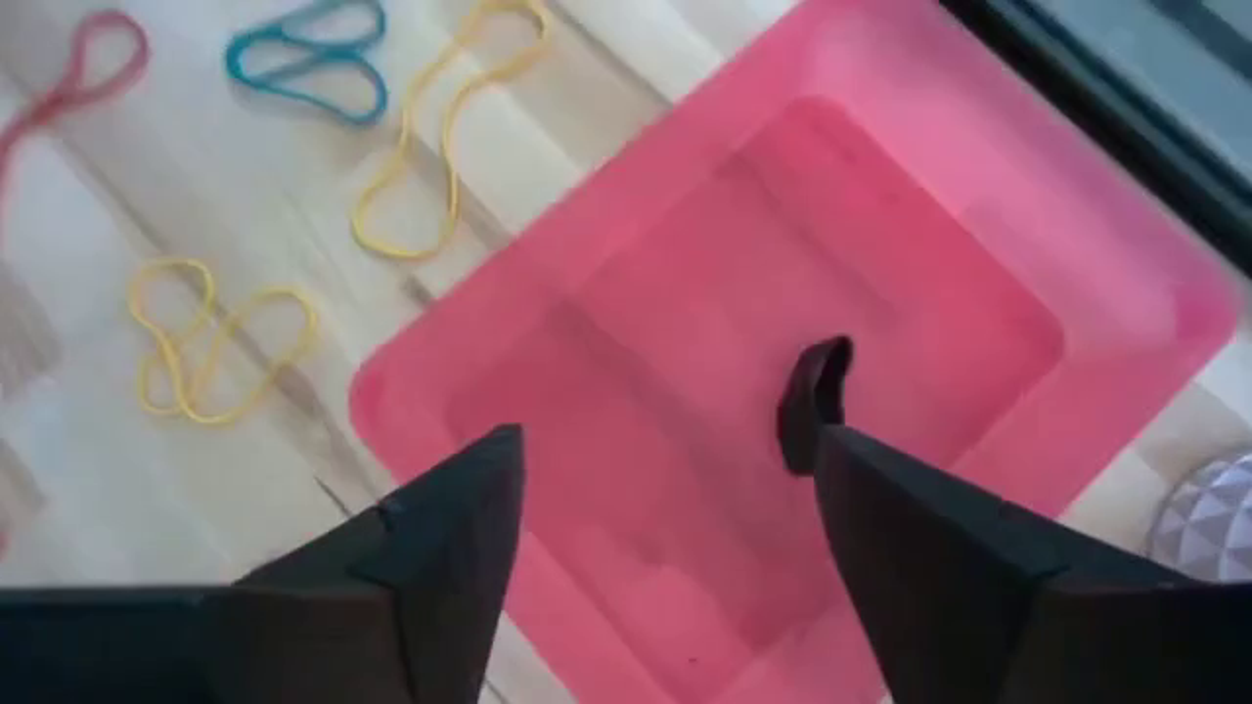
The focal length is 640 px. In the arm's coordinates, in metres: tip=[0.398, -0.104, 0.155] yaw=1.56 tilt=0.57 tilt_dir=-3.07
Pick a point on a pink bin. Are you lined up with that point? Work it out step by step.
Pink bin: pixel (863, 196)
Spot straight below the gripper: (668, 474)
Gap right in the image ~ 0.092 m
Gap up in the image ~ 0.127 m
Image right, in the arm's axes = (cos(yaw), sin(yaw)) = (cos(1.56), sin(1.56)) = (0.011, 1.000)
Image up, in the arm's axes = (-sin(yaw), cos(yaw)) = (-1.000, 0.011)
Move = gap right * image right + gap up * image up = 0.092 * (0.011, 1.000) + 0.127 * (-1.000, 0.011) = (-0.126, 0.093) m
Target = tip + move = (0.398, -0.104) + (-0.126, 0.093) = (0.272, -0.011) m
Distance to move = sqrt((-0.126)**2 + 0.093**2) = 0.157 m
Lined up (within 0.02 m)? 0.157 >= 0.02, so no
